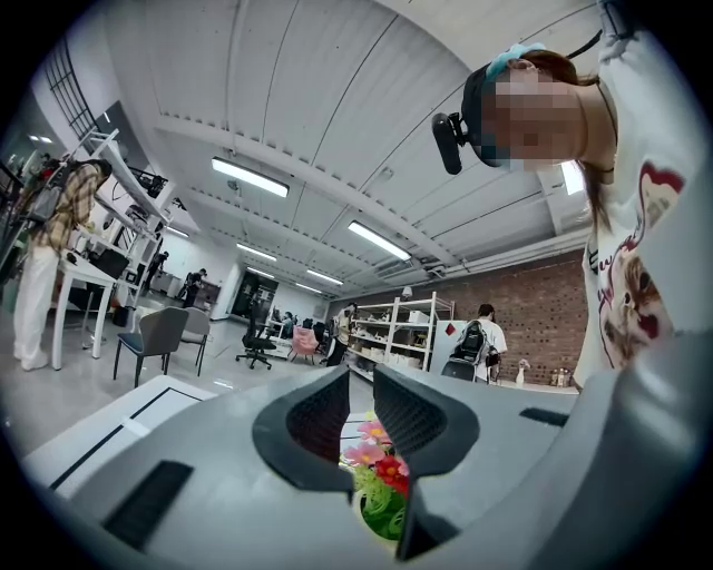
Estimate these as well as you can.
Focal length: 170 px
The range from the camera to point x=349, y=196 is 7.5 feet.
A straight line from point x=349, y=196 to point x=368, y=218 would be 2.3 feet long.
Along the camera's viewing axis, point x=420, y=186 is 6.6 feet out.
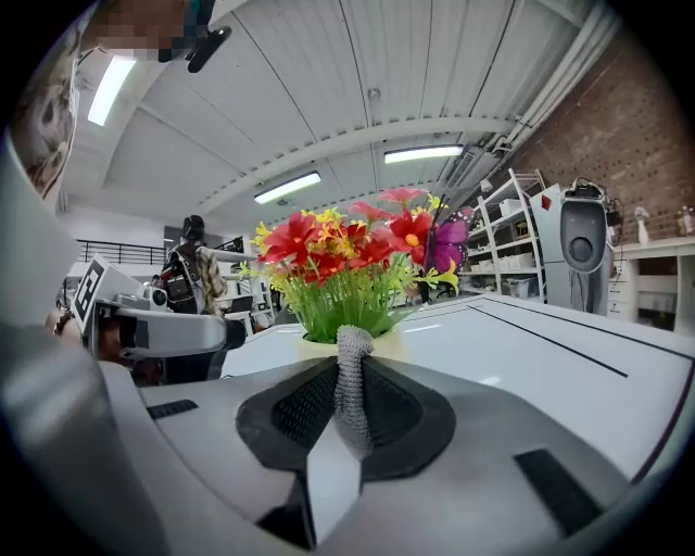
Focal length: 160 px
The range from the camera to point x=289, y=187 is 7.9 feet.
A straight line from point x=457, y=172 to point x=325, y=151 would be 9.1 feet long.
Along the camera's viewing axis, point x=288, y=317 is 5.3 feet out.
